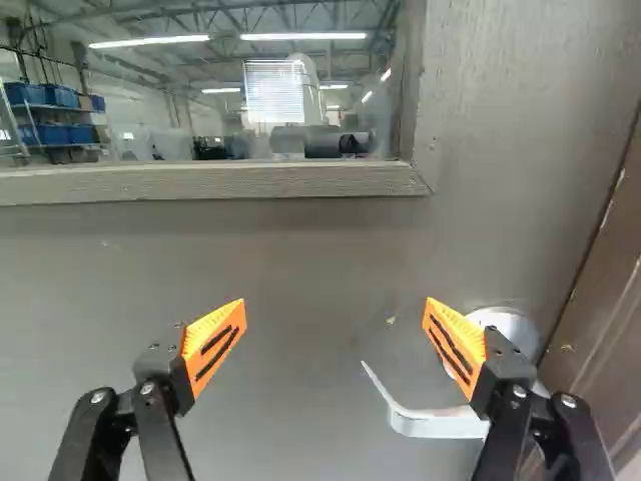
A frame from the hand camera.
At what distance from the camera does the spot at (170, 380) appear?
10.9 centimeters
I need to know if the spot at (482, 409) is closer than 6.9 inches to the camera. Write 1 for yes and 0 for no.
1
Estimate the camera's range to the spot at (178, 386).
11.3 centimeters
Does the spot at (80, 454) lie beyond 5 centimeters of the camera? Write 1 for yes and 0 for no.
1
